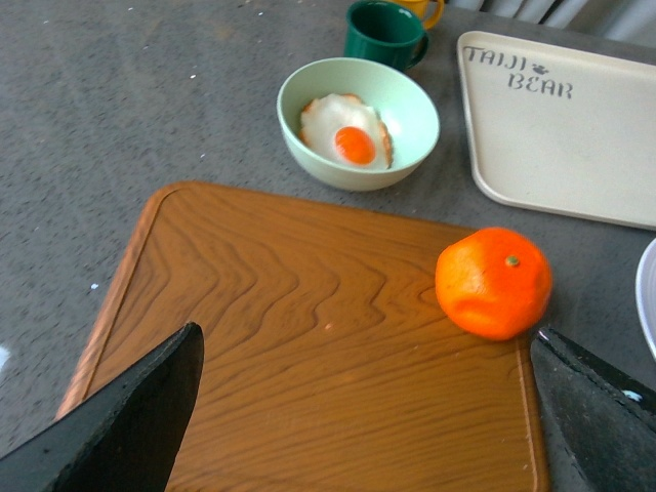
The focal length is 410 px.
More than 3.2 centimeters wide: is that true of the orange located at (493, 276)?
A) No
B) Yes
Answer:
B
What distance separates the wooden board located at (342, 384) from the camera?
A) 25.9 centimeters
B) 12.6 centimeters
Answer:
A
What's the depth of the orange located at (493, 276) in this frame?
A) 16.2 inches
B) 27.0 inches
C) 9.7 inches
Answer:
C
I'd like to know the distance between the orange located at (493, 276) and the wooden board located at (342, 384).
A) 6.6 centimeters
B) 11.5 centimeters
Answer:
B
